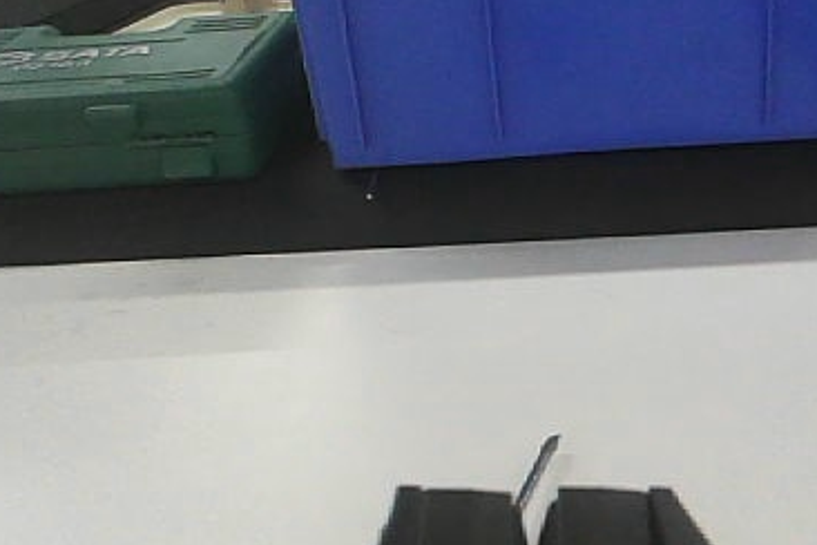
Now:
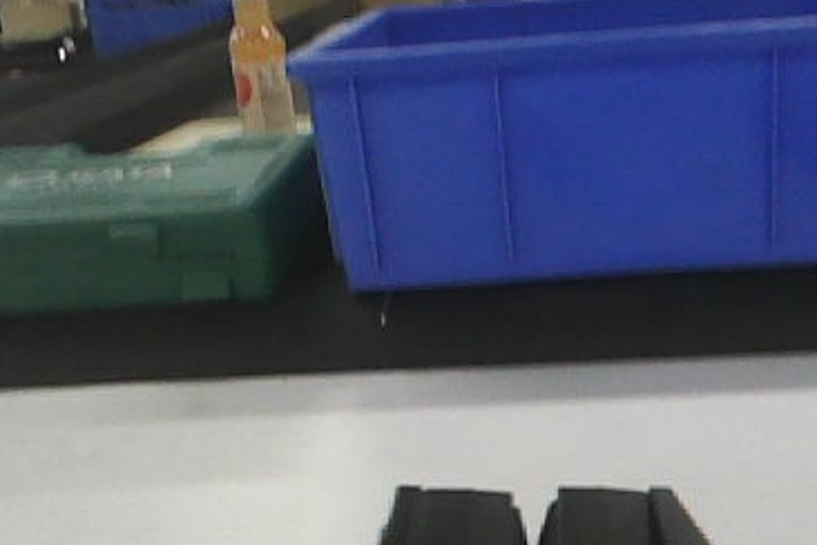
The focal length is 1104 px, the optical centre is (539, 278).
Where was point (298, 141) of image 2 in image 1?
[279, 20]
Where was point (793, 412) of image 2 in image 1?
[784, 285]
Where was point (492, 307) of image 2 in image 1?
[480, 185]
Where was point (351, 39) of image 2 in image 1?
out of view
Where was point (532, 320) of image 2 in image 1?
[521, 198]
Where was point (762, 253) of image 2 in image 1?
[755, 128]
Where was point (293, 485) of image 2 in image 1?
[282, 360]
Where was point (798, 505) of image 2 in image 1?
[787, 374]
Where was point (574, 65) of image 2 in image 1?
out of view
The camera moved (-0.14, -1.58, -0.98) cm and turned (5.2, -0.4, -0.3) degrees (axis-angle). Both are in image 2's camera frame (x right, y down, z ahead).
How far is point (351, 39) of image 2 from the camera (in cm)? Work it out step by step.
In image 1: out of view, so can't triangulate
Depth by eye ≈ 90.2 cm
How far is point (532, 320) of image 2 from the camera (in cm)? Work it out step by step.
In image 1: (521, 198)
Lens distortion: small
Corrected for the turn = (521, 198) rotated by (-5.2, 0.4, 0.3) degrees = (529, 298)
Parallax in y = 298 − 320 = -22 px
Pixels from centre = 298 − 278 = 20 px
Depth = (focal length × move down − pixels from centre × move ahead) ÷ parallax = (1104 × (-1.58) − 20 × (-0.98)) ÷ (-22) = (-1744.32 − (-19.6)) ÷ (-22) = -1724.72 ÷ (-22) = 78.4 cm
